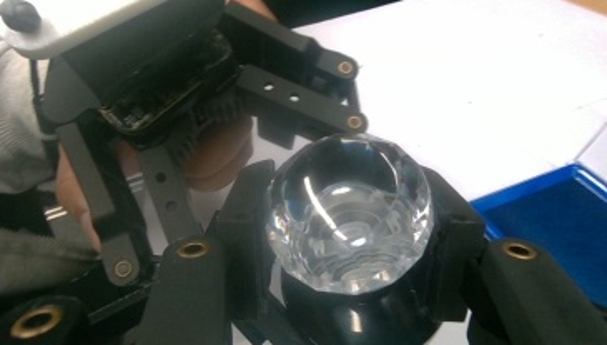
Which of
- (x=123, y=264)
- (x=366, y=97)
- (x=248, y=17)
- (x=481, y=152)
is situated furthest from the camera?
(x=366, y=97)

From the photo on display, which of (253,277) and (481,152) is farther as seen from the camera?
(481,152)

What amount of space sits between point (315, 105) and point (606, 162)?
0.233 metres

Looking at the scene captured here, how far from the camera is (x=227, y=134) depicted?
154mm

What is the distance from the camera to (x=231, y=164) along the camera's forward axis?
167mm

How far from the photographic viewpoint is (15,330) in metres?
0.052

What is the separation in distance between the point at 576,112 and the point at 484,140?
82mm

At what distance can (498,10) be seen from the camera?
0.424 meters

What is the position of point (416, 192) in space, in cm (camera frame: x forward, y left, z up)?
(7.8, -2.5, -0.4)

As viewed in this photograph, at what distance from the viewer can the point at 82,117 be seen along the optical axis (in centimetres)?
11.7

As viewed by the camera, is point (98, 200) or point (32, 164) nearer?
point (98, 200)

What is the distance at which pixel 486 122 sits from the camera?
0.942ft

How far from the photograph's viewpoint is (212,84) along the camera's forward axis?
0.415 feet

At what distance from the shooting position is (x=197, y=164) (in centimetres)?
15.4

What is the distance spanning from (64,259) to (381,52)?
0.383 meters

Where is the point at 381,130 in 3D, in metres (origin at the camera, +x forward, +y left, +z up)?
(0.295, -0.064, 0.034)
